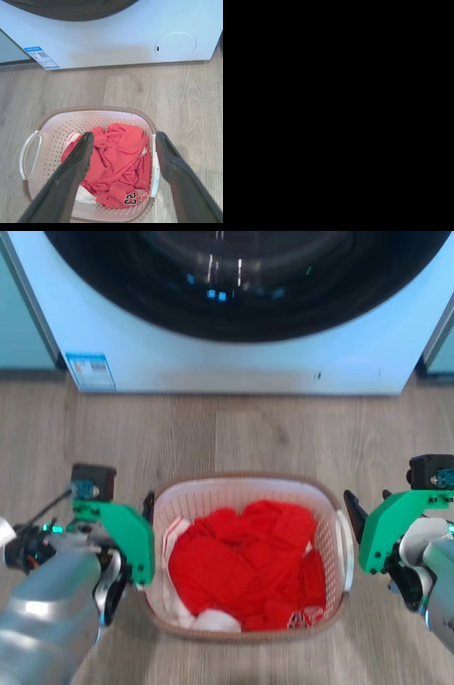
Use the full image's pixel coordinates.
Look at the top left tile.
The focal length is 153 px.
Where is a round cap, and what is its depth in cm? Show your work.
Position in the image: (175, 46)
Edges: (155, 45), (196, 45)
Size in the image = 196 - 155 = 41 px
Actual size ≈ 11.0 cm
Distance = focal length × actual size / size in the image = 153 × 11.0 / 41 = 41.0 cm
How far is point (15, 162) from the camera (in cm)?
52.8
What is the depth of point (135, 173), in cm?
38.9
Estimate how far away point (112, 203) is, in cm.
35.5
